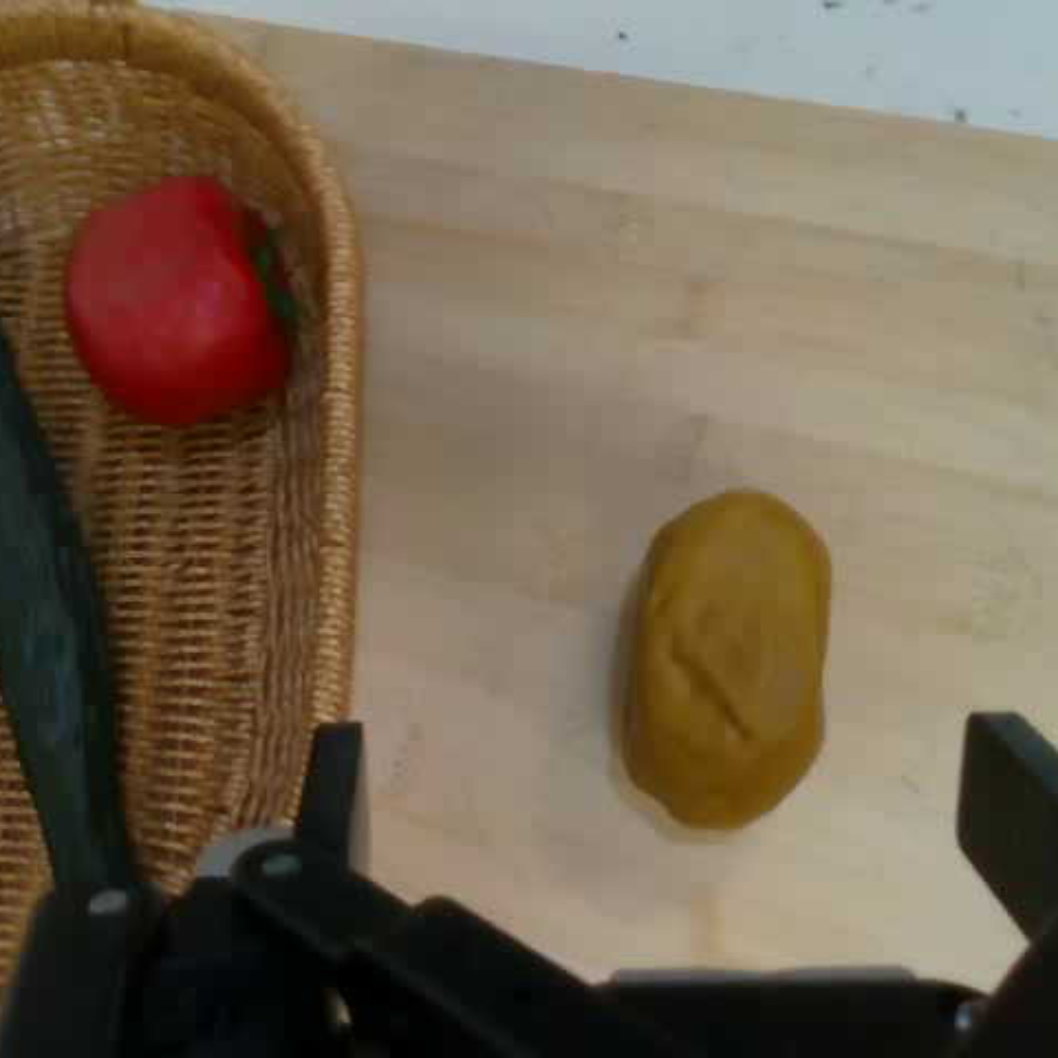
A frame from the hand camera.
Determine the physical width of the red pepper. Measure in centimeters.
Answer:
~6.7 centimetres
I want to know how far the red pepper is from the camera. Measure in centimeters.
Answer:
~39.1 centimetres
